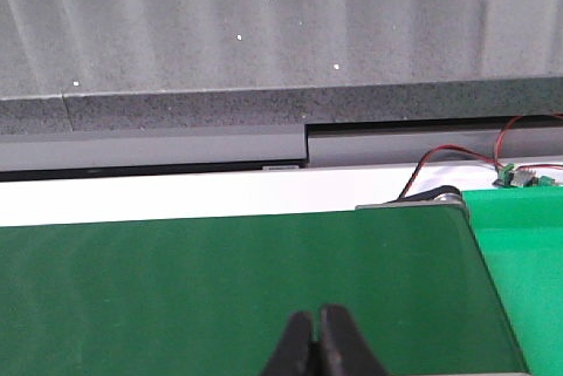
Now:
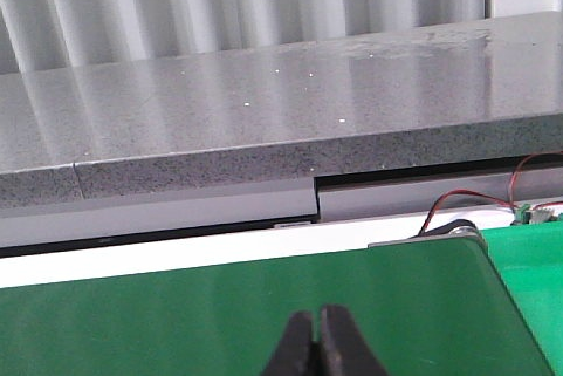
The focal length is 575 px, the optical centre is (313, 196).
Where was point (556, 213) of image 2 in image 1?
[538, 175]
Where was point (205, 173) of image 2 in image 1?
[196, 113]
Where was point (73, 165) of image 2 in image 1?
[62, 96]
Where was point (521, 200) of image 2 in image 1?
[505, 158]
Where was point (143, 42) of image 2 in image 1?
out of view
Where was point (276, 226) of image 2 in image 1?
[265, 168]
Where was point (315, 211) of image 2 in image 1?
[304, 156]
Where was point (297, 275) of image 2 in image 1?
[287, 234]
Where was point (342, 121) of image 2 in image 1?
[336, 67]
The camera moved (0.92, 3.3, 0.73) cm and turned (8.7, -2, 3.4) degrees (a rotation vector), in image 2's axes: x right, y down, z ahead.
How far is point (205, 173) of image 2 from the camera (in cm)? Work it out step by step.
In image 1: (196, 113)
Lens distortion: small
With the camera's turn undone = (196, 113) rotated by (-8.7, 2, -3.4) degrees = (216, 207)
Shift in y = 207 − 173 = 34 px
Pixels from centre = 207 − 196 = 11 px
Depth = (focal length × move down − pixels from centre × move ahead) ÷ shift = (575 × 3.3 − 11 × 0.73) ÷ 34 = (1897.5 − 8.03) ÷ 34 = 1889.47 ÷ 34 = 55.6 cm
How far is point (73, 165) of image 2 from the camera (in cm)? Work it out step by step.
In image 1: (62, 96)
Lens distortion: small
With the camera's turn undone = (62, 96) rotated by (-8.7, 2, -3.4) degrees = (86, 199)
Shift in y = 199 − 165 = 34 px
Pixels from centre = 199 − 196 = 3 px
Depth = (focal length × move down − pixels from centre × move ahead) ÷ shift = (575 × 3.3 − 3 × 0.73) ÷ 34 = (1897.5 − 2.19) ÷ 34 = 1895.31 ÷ 34 = 55.7 cm
